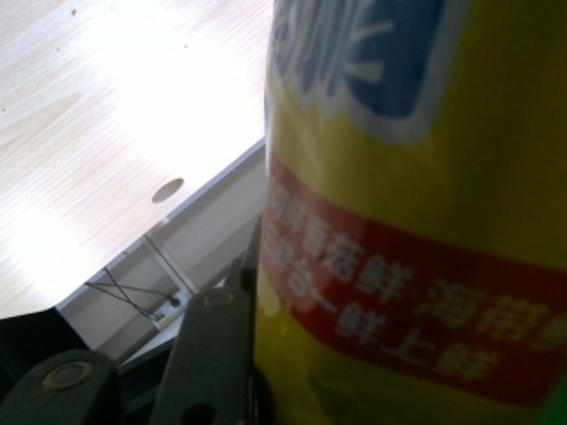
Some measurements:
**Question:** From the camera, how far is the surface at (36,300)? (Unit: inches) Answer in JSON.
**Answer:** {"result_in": 17.5}

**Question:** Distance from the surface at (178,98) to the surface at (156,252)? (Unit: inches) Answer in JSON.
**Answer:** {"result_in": 41.8}

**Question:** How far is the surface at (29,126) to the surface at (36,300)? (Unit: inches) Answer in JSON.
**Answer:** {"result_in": 11.3}

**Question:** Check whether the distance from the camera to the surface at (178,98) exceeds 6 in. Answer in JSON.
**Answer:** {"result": true}

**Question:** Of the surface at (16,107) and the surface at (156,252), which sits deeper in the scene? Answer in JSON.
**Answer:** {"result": "surface at (156,252)"}

